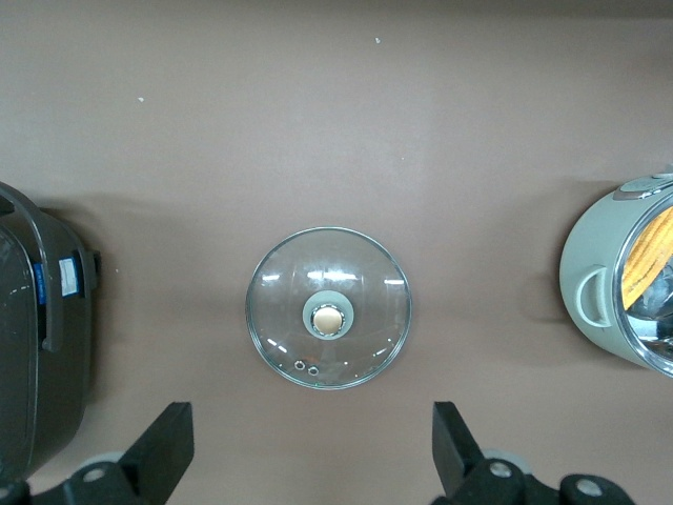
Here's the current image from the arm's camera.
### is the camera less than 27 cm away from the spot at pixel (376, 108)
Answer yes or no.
no

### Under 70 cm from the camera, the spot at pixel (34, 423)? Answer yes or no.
yes

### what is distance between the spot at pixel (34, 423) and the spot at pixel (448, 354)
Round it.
around 53 cm

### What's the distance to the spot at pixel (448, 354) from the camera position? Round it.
around 60 cm

